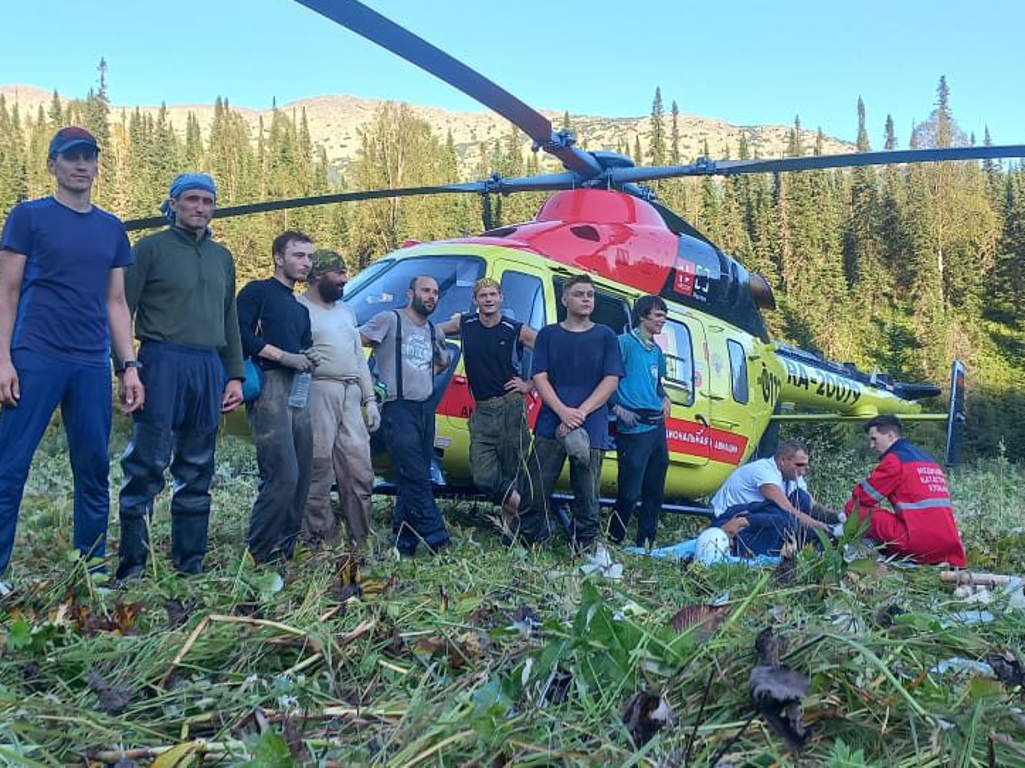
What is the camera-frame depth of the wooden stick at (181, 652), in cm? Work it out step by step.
Edge pixels: (209, 615), (158, 689)
Real span parallel to the image plane: about 20.6 cm
Apparent span = sqrt((209 - 158)^2 + (689 - 615)^2) = 90 px
Focal length: about 1030 px
Depth = focal length * real span / apparent span = 1030 * 20.6 / 90 = 235.8 cm
